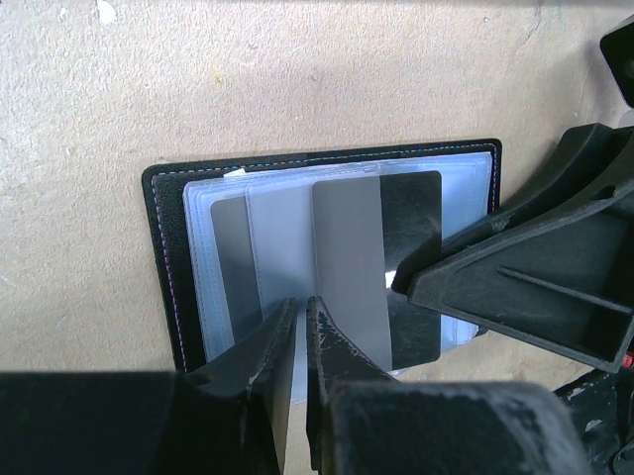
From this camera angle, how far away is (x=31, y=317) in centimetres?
12.4

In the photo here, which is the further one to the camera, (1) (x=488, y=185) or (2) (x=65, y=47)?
(1) (x=488, y=185)

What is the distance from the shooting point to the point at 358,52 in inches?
5.92

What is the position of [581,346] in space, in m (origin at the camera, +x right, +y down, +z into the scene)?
(0.107, 0.044, 0.157)

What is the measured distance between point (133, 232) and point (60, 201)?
2.3 cm

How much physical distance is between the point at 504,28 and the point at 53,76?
0.600 feet

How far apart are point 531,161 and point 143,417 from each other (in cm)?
21.7

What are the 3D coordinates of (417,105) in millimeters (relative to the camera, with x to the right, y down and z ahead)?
(41, -59, 166)

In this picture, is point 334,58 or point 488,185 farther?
point 488,185

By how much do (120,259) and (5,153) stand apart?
45 mm

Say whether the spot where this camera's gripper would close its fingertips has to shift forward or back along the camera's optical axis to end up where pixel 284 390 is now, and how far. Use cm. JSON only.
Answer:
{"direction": "back", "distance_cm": 3.7}

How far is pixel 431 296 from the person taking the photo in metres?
0.160

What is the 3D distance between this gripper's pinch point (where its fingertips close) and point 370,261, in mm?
34

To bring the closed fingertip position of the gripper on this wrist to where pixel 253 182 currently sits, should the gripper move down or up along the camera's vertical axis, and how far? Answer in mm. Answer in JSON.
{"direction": "up", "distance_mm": 46}

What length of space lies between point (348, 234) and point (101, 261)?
0.088 metres

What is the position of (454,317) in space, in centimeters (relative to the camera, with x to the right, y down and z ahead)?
(5.6, 3.2, 16.2)

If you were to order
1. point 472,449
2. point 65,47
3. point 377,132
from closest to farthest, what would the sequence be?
point 472,449
point 65,47
point 377,132

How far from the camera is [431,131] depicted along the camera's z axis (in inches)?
6.76

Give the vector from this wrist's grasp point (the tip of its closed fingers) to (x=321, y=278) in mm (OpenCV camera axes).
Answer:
(8, -10, 4)

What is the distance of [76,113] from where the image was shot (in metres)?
0.117

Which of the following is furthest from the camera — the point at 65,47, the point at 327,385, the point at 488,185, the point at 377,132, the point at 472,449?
the point at 488,185

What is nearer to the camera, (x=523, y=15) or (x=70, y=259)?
(x=70, y=259)

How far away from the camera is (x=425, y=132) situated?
170 mm

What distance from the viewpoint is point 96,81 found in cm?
11.8

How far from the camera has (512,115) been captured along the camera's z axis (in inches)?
7.44

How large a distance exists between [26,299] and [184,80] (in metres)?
0.088

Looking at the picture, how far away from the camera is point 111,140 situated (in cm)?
12.3
